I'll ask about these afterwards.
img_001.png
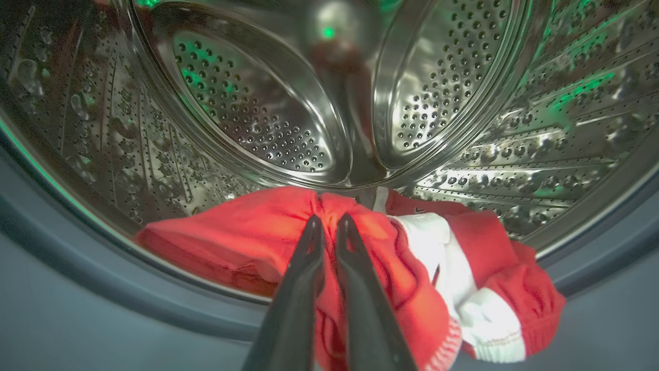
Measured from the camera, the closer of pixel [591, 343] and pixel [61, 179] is pixel [591, 343].
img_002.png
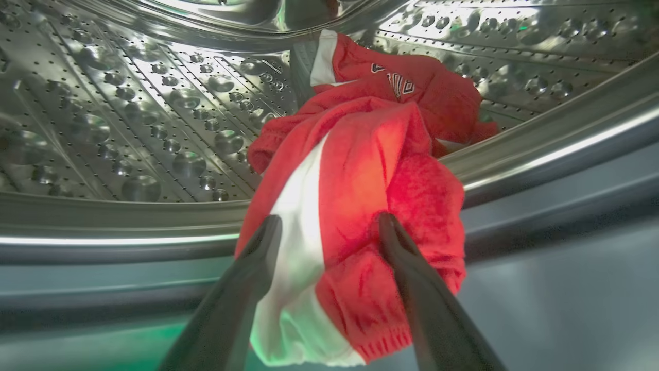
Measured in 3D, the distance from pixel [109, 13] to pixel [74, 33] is 4.4 cm.
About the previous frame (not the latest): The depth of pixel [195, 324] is 15.0 cm.
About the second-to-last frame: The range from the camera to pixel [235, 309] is 16.9 cm.
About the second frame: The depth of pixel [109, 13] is 25.7 cm.
